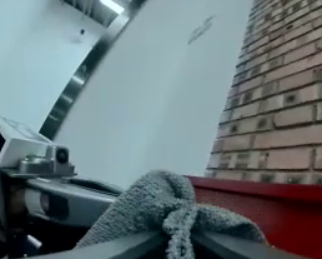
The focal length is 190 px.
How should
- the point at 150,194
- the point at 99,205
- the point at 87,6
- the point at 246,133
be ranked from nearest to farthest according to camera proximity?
the point at 150,194 < the point at 99,205 < the point at 246,133 < the point at 87,6

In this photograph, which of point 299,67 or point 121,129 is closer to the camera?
point 299,67

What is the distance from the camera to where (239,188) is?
0.22 m

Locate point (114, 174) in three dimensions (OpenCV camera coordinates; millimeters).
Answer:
(-171, 161, 669)

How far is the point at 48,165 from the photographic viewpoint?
0.19 m

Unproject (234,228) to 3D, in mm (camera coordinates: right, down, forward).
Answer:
(42, 58, 97)

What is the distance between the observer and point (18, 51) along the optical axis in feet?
9.83

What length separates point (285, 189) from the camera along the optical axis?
0.17 metres

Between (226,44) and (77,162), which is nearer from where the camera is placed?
(77,162)

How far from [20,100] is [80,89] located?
121.39 inches

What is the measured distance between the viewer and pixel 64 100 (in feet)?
2.12

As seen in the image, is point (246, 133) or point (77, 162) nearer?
point (246, 133)

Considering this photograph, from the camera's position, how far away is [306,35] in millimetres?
482

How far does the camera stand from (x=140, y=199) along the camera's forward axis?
0.12m

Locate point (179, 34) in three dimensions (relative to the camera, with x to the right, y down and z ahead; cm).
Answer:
(7.9, -45.5, 85.0)

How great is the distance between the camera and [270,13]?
74.0 cm

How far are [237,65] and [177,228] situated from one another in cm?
83.2

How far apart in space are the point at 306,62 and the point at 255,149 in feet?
1.01

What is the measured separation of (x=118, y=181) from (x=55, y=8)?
175.90 inches

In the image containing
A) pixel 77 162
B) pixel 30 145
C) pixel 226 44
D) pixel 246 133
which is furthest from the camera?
pixel 226 44

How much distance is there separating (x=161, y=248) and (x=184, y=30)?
0.95 metres

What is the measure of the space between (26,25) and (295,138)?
4.54m

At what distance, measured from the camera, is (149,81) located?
2.520 feet
